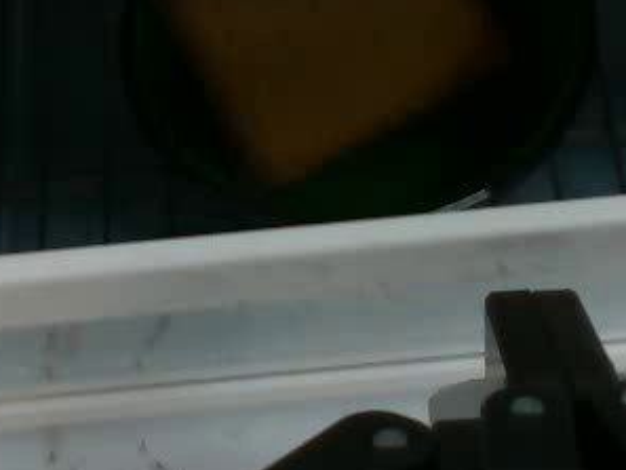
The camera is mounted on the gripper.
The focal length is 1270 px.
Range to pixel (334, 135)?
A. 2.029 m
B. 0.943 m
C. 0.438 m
C.
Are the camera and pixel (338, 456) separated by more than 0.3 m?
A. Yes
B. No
B.
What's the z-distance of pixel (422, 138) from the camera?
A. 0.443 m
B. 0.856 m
A.
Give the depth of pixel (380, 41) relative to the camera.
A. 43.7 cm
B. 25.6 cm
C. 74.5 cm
A.
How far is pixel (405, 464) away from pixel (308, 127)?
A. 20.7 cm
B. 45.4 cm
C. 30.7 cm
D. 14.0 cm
C.
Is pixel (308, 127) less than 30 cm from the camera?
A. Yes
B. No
B.
